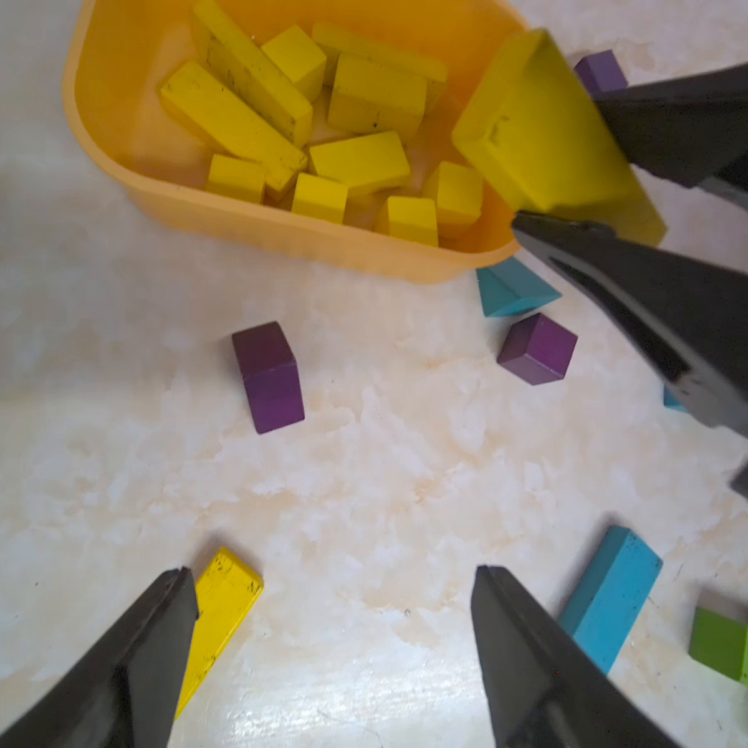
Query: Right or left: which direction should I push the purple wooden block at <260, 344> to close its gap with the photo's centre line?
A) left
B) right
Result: B
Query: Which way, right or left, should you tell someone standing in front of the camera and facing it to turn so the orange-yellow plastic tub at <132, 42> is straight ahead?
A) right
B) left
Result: A
